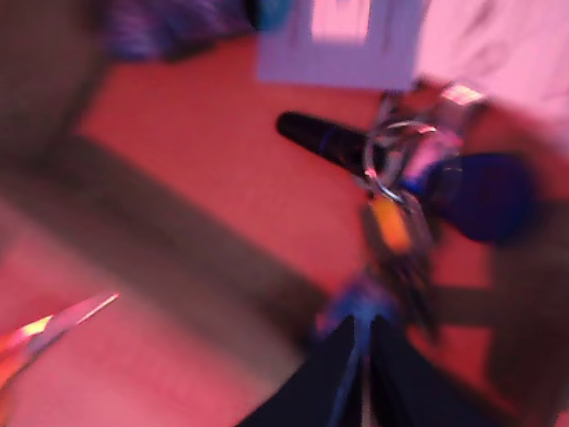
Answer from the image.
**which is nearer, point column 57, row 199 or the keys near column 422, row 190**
keys near column 422, row 190

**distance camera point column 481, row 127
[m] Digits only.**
0.218

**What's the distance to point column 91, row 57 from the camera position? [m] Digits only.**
0.251

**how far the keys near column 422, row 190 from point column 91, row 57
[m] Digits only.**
0.138

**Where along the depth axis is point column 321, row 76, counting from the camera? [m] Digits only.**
0.230

